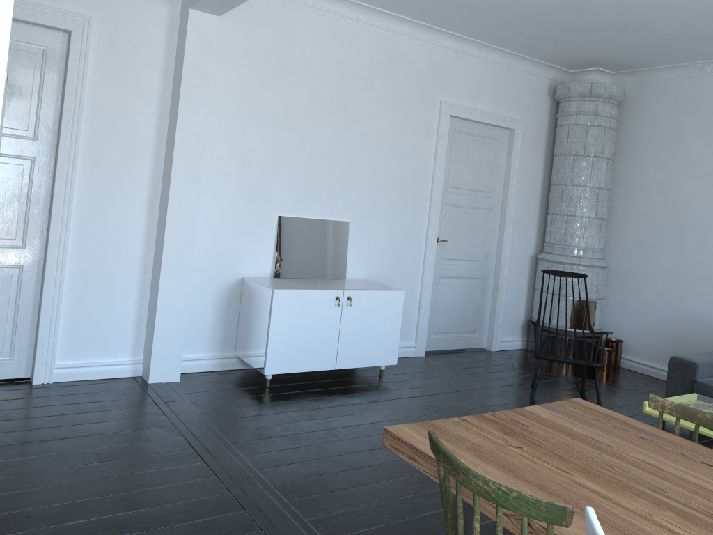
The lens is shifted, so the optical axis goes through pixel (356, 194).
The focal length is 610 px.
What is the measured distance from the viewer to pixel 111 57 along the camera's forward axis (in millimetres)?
4229

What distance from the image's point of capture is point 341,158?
17.4 feet

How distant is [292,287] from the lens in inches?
357

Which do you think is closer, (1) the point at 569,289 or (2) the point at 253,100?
(2) the point at 253,100

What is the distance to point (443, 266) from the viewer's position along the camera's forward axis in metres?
6.11

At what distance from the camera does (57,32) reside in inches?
161

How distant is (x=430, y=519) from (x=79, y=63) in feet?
11.4

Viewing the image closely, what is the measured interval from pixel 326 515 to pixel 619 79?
5.62 meters

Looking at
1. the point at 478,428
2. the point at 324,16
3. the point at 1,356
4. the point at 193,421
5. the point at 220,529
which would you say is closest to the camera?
the point at 478,428

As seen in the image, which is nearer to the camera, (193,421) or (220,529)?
(220,529)

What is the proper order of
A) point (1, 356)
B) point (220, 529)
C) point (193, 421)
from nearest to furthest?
point (220, 529)
point (193, 421)
point (1, 356)

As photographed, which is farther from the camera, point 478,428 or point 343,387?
point 343,387

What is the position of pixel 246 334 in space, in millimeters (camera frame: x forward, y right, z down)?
(4702, -841, 1070)

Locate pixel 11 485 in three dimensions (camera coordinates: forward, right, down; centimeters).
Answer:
(275, -155, 131)

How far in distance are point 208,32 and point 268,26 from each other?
619 millimetres

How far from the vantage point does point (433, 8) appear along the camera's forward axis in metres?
5.15

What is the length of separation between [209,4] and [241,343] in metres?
2.52

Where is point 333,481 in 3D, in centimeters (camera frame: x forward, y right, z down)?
(312, -12, 146)

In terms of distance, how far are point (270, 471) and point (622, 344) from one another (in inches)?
175

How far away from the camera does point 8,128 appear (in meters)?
3.96

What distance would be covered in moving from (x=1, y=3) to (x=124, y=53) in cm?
244

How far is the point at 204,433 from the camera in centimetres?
354

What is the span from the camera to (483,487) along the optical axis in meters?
1.47
